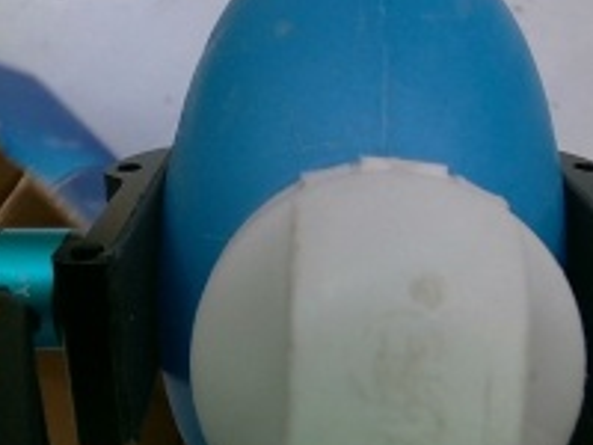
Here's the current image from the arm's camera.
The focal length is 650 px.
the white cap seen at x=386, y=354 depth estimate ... 57 mm
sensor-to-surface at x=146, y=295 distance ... 89 mm
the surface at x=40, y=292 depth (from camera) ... 80 mm
